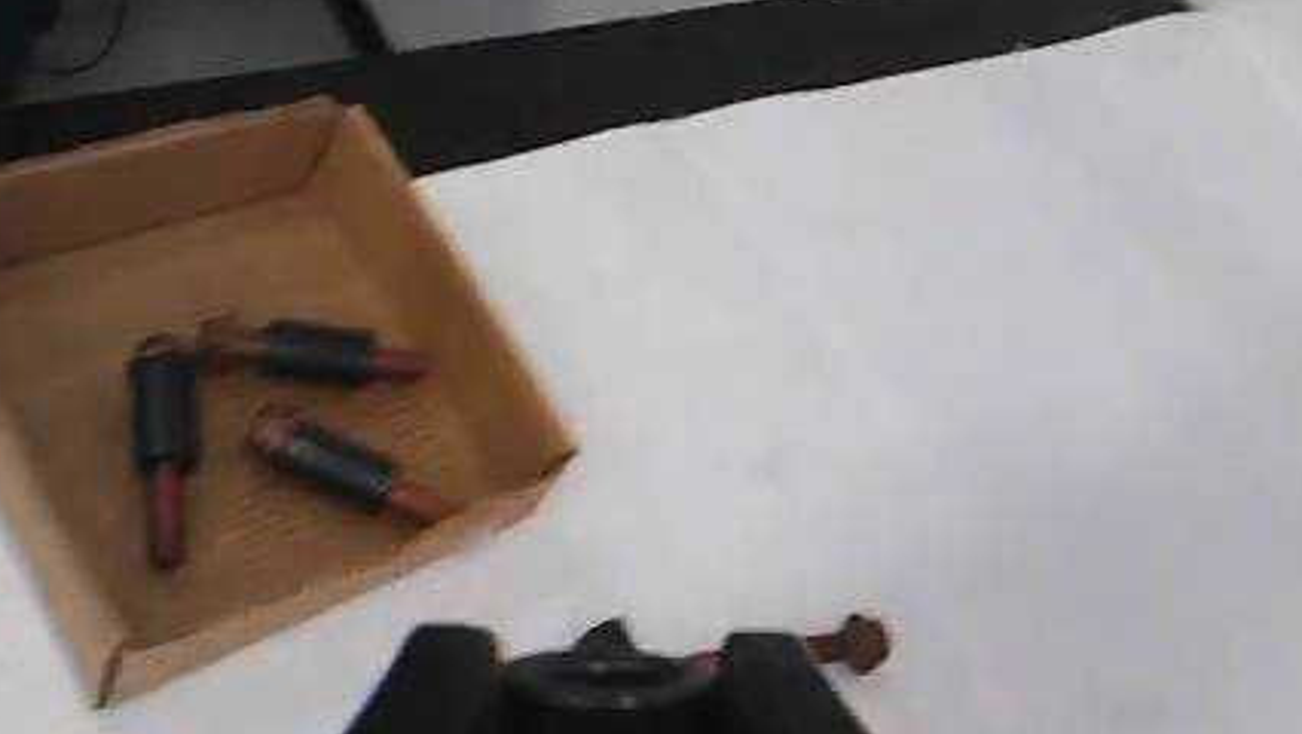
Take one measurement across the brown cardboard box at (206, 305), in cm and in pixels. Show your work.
Physical size ≈ 16.5 cm
Edge pixels: (127, 138), (344, 596)
Size in pixels = √((344 − 127)² + (596 − 138)²) = 507 px
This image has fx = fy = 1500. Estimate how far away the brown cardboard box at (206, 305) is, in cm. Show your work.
Distance from the camera = focal length × physical size / size in pixels = 1500 × 16.5 / 507 = 48.8 cm
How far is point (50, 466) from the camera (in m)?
0.470
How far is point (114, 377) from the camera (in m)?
0.496
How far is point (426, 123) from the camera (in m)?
0.618
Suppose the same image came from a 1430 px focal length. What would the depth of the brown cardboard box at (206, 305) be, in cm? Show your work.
Distance from the camera = focal length × physical size / size in pixels = 1430 × 16.5 / 507 = 46.5 cm
